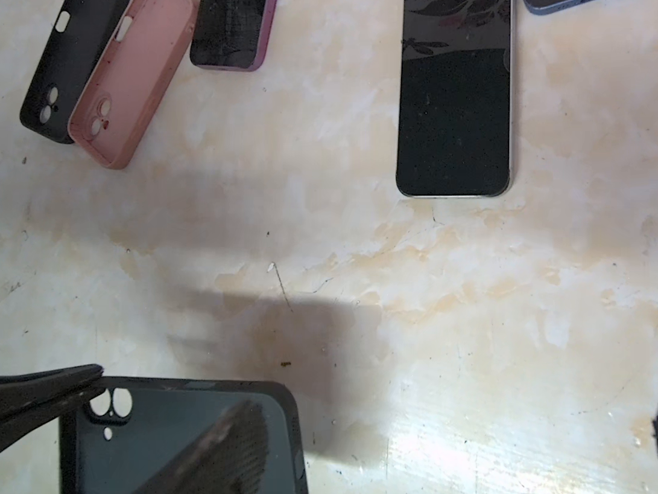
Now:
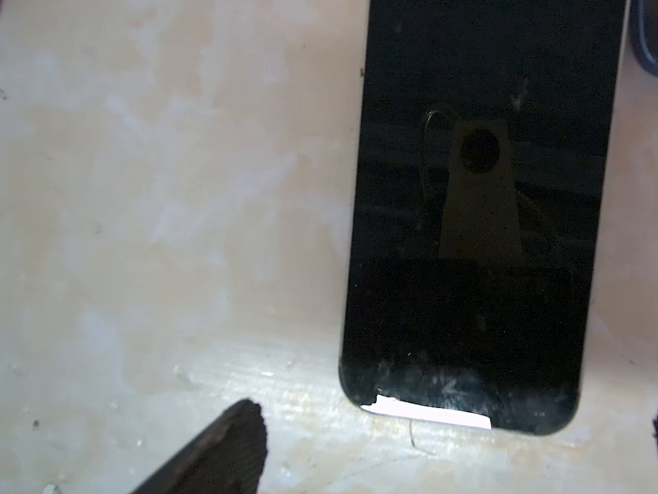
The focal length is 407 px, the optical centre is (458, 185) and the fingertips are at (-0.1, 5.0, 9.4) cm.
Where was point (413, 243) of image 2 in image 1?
[425, 111]
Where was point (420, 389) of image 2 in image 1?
[433, 180]
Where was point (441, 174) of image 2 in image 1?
[435, 77]
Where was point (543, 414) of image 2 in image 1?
[491, 182]
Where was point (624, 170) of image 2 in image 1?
[527, 63]
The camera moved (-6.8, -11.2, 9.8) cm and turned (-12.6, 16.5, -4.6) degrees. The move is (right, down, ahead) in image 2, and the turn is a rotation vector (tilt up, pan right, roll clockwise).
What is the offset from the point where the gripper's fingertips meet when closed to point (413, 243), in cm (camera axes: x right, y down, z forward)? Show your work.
Same point in image 1: (425, 111)
Lens distortion: small
With the camera's turn undone = (425, 111) rotated by (12.6, -16.5, 4.6) degrees = (304, -4)
Disparity in y = -4 - 243 = -247 px
Pixels from centre = -4 - 185 = -189 px
Depth = (focal length * move down - pixels from centre * move ahead) / disparity = (407 * (-11.2) - (-189) * 9.8) / (-247) = (-4558.4 - (-1852.2)) / (-247) = -2706.2 / (-247) = 11.0 cm
Right of the camera = (x - centre x) * depth / focal length = (413 - 458) * 11.0 / 407 = -1.2 cm
Down from the camera = (y - centre y) * depth / focal length = (243 - 185) * 11.0 / 407 = 1.6 cm
Offset = (right, down, depth) - fingertips = (-1.2, 1.6, 11.0) - (-0.1, 5.0, 9.4) = (-1.1, -3.4, 1.6) cm
Would closing now pinch that exact spot? no
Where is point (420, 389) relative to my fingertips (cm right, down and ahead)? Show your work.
Same point in image 1: (433, 180)
Lens distortion: small
With the camera's turn undone = (433, 180) rotated by (12.6, -16.5, 4.6) degrees = (311, 78)
Disparity in y = 78 - 389 = -311 px
Pixels from centre = 78 - 185 = -107 px
Depth = (focal length * move down - pixels from centre * move ahead) / disparity = (407 * (-11.2) - (-107) * 9.8) / (-311) = (-4558.4 - (-1048.6)) / (-311) = -3509.8 / (-311) = 11.3 cm
Right of the camera ≈ -1.1 cm
Down from the camera ≈ 5.3 cm
Offset = (right, down, depth) - fingertips = (-1.1, 5.3, 11.3) - (-0.1, 5.0, 9.4) = (-1.0, 0.3, 1.9) cm
Would closing now pinch that exact spot? no
